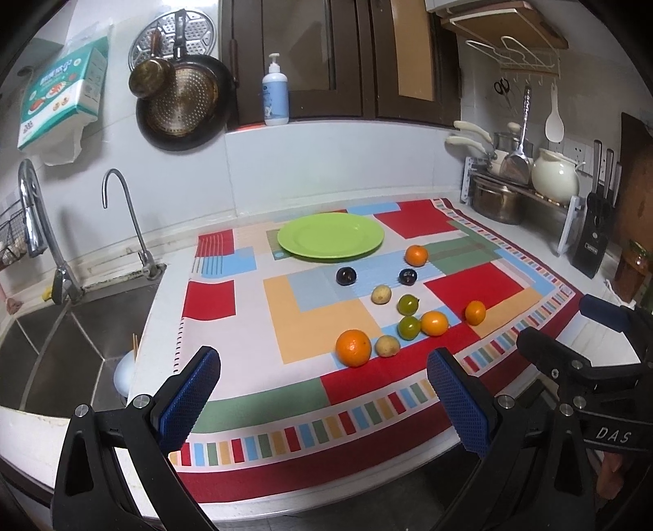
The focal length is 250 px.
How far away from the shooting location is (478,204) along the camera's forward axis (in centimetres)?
65.7

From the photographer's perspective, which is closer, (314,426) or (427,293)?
(314,426)

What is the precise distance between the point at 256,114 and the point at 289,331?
0.52m

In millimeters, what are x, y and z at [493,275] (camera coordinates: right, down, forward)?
(315, -3, 389)

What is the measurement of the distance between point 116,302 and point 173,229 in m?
0.23

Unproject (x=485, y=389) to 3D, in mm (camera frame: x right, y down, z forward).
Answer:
(58, 40, 69)

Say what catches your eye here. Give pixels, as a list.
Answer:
- sink (61, 339)

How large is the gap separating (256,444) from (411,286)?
30.9cm

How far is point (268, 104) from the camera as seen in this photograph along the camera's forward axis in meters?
0.46

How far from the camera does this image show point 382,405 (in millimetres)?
219

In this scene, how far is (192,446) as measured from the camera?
0.18m

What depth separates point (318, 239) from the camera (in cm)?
51.8

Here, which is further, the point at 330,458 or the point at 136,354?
the point at 136,354

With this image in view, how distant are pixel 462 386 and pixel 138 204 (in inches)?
26.08

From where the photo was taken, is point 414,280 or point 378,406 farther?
point 414,280

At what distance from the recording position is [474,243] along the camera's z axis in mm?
496

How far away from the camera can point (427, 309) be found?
1.090 ft

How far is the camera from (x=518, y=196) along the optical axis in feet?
1.78
